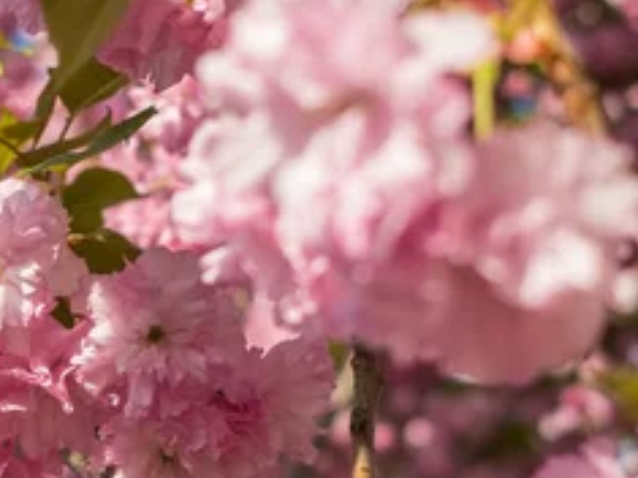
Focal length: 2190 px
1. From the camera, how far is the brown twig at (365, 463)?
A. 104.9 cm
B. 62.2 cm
B
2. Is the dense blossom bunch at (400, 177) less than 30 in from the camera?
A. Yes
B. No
A
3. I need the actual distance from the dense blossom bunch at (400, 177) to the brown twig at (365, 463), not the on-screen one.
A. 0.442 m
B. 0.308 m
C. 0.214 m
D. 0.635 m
C
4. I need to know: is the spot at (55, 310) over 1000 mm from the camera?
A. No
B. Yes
A
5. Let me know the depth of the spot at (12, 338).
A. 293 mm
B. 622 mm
B
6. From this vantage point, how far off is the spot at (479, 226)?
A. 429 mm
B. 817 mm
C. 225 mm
A
